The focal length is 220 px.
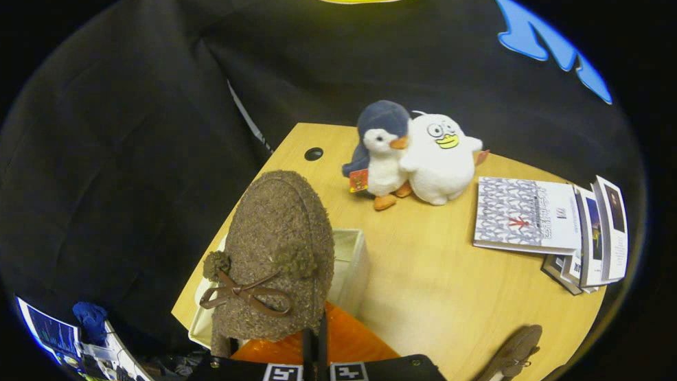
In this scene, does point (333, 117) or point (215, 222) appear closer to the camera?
point (333, 117)

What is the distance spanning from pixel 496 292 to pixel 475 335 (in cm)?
9.8

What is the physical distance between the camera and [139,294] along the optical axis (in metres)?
0.556

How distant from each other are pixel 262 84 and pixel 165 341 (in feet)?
4.800

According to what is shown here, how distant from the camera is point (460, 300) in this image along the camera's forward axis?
0.315m

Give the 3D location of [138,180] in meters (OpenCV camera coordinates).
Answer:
(-0.678, -0.066, 0.548)

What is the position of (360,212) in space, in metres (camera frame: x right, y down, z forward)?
(0.049, 0.054, 0.484)

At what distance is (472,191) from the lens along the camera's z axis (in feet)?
1.486

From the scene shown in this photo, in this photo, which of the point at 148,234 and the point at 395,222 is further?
the point at 148,234

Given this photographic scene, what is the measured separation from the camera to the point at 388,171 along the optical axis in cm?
41.1

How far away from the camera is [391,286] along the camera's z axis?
36.4 centimetres

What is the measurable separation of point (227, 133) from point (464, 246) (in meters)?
0.911

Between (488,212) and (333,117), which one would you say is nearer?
(488,212)

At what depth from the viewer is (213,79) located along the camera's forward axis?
0.667 m

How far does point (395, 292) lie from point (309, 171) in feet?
1.341

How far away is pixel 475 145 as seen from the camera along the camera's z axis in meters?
0.397

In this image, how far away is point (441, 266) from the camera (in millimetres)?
367
